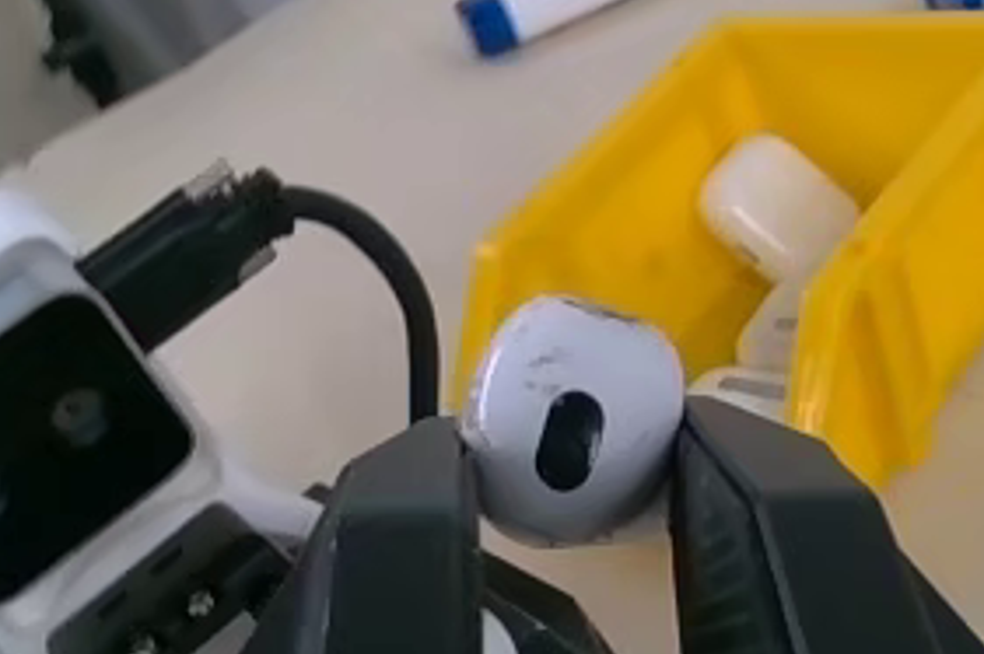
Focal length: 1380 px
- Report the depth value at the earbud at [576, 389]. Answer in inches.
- The camera is 4 inches from the earbud at [576, 389].
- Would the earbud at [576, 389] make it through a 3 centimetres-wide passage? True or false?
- true
